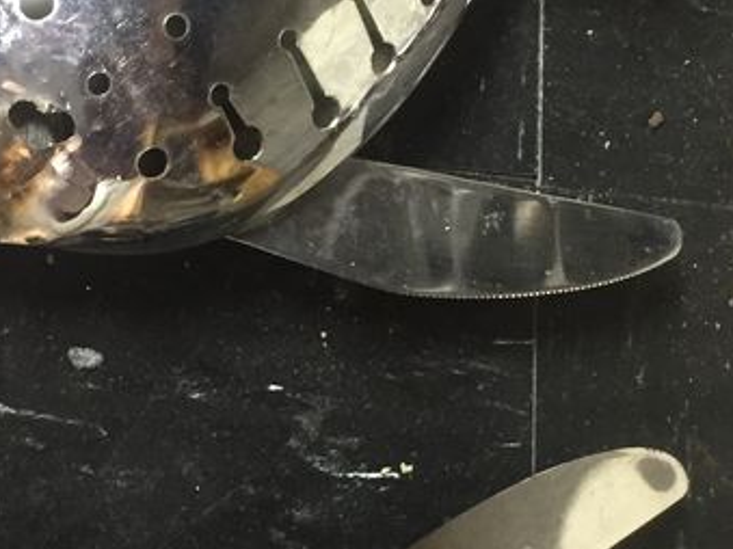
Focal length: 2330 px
[request] how far is the surface at (641, 195) from the turtle front flipper seen at (459, 234) in real life
I need it in cm. A rough figure will do. Digits only.
[reply] 4
[request] how far is the surface at (478, 169) from the surface at (692, 1) in real life
I need it in cm. A rough figure will do. Digits only.
[reply] 5
[request] How far does the turtle front flipper seen at (459, 234) lie from the point of view of this shot in cm? A rough figure will do. Digits only.
[reply] 38
[request] Along the viewing direction, how far away is the surface at (692, 1) in cm? A rough figure will do. Digits only.
[reply] 41
[request] Judge whether the surface at (478, 169) lies more than 20 cm away from the camera. True or false?
[reply] true
[request] How far off is the surface at (264, 493) from whoever took this picture in cm? A rough figure will do. Digits only.
[reply] 38
